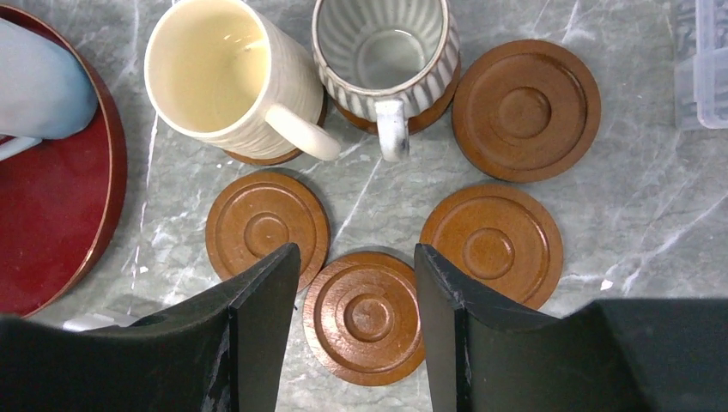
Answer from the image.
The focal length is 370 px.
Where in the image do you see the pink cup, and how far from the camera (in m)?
I'd need a view that shows the pink cup, and this one doesn't.

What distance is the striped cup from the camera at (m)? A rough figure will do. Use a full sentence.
The camera sees the striped cup at a depth of 0.30 m.

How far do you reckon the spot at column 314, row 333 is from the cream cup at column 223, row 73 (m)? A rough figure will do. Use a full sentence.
The straight-line distance between the spot at column 314, row 333 and the cream cup at column 223, row 73 is 0.23 m.

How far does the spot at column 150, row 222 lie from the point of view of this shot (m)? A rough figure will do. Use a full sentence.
From the viewpoint of this photo, the spot at column 150, row 222 is 0.34 m away.

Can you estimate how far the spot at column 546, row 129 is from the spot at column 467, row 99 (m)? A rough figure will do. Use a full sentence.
The distance separating the spot at column 467, row 99 and the spot at column 546, row 129 is roughly 0.06 m.

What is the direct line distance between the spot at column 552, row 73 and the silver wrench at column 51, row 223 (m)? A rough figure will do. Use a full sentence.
I'd need a view that shows the silver wrench, and this one doesn't.

